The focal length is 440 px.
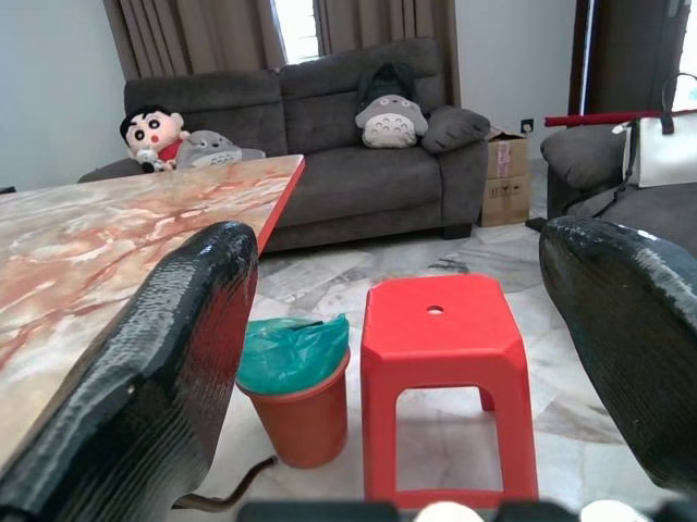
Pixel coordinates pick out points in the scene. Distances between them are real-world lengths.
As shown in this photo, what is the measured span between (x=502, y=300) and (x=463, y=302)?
71 millimetres

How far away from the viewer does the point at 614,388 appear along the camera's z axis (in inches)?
3.16

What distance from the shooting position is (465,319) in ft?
2.539

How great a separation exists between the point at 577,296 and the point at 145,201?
26.93 inches

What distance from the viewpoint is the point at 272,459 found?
105.2cm

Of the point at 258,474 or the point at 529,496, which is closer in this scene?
the point at 529,496

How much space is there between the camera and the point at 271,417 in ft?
3.061

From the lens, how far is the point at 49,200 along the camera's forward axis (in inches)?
30.82

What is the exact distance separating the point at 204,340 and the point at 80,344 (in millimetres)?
299

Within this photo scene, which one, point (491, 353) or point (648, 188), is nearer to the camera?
point (491, 353)

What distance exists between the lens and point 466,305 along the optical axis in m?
0.812

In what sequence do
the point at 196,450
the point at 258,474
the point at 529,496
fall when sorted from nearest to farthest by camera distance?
the point at 196,450, the point at 529,496, the point at 258,474

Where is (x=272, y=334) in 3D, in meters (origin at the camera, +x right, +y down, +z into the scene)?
(-0.156, 0.173, 0.939)

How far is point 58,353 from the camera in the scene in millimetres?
304

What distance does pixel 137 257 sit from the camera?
1.494 ft

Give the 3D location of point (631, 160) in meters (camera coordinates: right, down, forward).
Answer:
(0.747, -0.243, 1.140)

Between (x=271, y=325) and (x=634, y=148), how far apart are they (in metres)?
1.021

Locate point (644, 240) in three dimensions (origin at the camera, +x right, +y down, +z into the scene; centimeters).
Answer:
(4.9, -0.2, 7.2)

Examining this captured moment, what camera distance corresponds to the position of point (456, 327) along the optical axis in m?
0.756

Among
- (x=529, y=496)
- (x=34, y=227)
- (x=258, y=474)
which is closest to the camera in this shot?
(x=34, y=227)

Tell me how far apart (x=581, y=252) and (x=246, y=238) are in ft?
0.212

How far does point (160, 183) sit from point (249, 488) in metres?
0.705

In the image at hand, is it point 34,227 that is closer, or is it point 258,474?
point 34,227
